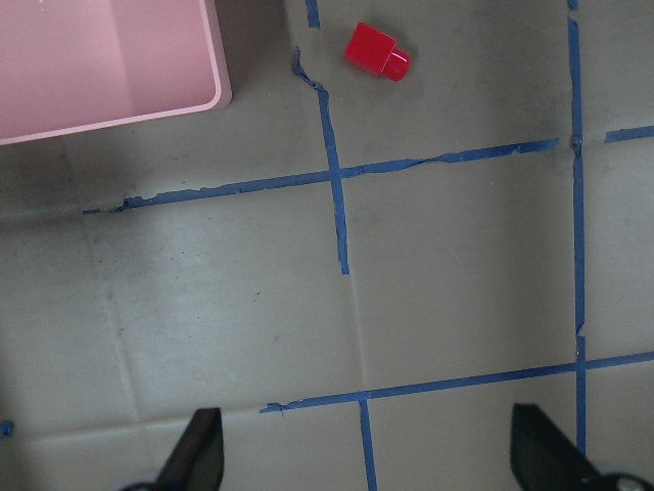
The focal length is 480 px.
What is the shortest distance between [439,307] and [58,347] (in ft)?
1.32

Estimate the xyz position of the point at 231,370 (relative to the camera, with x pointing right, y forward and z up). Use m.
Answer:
(-0.105, 0.509, -0.134)

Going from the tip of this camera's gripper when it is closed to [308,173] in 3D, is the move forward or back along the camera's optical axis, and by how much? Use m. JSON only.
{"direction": "forward", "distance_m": 0.305}

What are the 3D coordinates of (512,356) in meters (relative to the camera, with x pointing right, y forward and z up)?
(0.197, 0.511, -0.119)

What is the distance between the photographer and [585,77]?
45.0cm

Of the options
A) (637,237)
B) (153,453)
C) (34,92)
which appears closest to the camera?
(34,92)

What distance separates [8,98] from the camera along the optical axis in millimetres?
443

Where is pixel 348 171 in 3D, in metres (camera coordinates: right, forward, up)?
(0.019, 0.465, 0.073)

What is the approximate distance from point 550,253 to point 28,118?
0.53 metres

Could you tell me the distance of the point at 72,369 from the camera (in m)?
0.51

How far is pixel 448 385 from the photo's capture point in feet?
1.70

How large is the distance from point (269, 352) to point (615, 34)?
0.46 meters

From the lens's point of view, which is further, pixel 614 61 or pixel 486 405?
pixel 486 405

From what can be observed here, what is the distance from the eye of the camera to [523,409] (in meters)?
0.14

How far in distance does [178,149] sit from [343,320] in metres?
0.24

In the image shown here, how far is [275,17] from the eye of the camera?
43.4 cm

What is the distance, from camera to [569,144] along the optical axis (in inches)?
18.25

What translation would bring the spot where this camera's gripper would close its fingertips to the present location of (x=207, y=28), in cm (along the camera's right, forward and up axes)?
(-9.9, 18.0, 21.3)

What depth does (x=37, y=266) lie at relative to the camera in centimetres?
48.1

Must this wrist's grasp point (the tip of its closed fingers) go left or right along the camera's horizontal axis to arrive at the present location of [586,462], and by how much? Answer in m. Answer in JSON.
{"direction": "right", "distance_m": 0.049}

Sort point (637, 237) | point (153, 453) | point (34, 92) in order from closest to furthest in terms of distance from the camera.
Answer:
1. point (34, 92)
2. point (637, 237)
3. point (153, 453)

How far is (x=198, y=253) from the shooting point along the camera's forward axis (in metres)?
0.48

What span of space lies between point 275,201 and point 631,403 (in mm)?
450

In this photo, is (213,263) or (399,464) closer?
(213,263)

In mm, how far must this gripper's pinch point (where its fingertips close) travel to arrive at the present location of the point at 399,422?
396

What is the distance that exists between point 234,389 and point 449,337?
0.24 m

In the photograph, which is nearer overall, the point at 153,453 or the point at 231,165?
the point at 231,165
